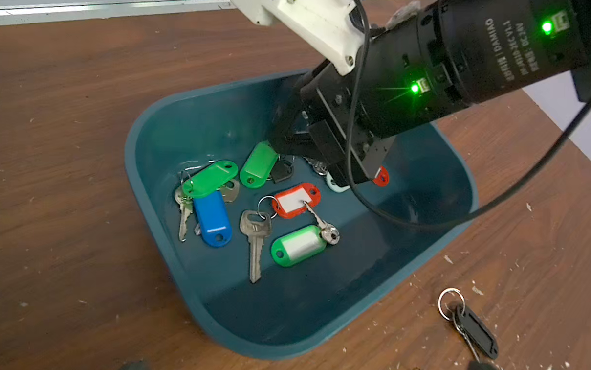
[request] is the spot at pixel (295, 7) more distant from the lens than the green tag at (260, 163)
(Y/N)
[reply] N
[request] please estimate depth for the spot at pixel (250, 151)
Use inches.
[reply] 11.4 inches
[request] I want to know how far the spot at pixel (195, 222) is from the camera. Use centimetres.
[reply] 24.7 centimetres
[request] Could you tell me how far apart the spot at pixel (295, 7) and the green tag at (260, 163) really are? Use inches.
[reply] 4.8 inches
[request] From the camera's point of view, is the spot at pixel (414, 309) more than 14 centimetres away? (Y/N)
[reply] Y
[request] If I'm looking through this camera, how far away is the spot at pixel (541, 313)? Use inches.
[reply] 12.7 inches
